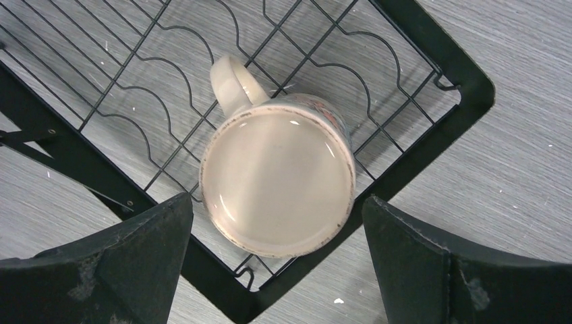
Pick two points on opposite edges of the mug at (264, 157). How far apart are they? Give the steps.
Real size ≈ 7.0 cm
Opposite edges: (205, 151), (355, 167)
Size in the image = sqrt((355 - 205)^2 + (167 - 151)^2) = 151 px
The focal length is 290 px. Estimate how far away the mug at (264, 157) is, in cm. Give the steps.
Distance from the camera = focal length * real size / size in the image = 290 * 7.0 / 151 = 13.4 cm
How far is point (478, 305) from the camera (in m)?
0.062
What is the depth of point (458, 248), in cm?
7.8
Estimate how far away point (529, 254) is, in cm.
29.2
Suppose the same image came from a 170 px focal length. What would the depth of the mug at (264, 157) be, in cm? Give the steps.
Distance from the camera = focal length * real size / size in the image = 170 * 7.0 / 151 = 7.9 cm
